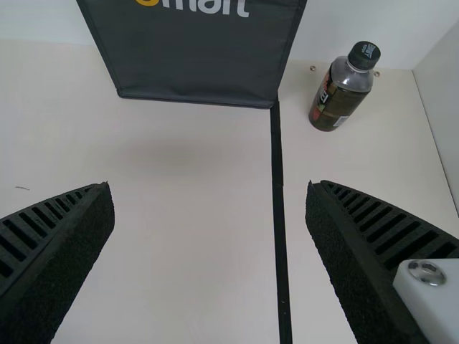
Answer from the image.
(1) If this photo were rotated a full 360 degrees, would the black strip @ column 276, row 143 end up to the right or left of the black cap @ column 363, row 56?
Solution: Left.
(2) If a wiper moved rightward across the whole photo, which would it pass later, the bottle @ column 348, row 80 or the black strip?
Solution: The bottle.
(3) Starting a slow downward pan at the top of the picture, which would a viewer see before the other: the bottle @ column 348, row 80 or the black strip?
Solution: The bottle.
(4) If you cut the picture in two and binned the half without the bottle @ column 348, row 80, which half, left or right, did you bin?
Solution: Left.
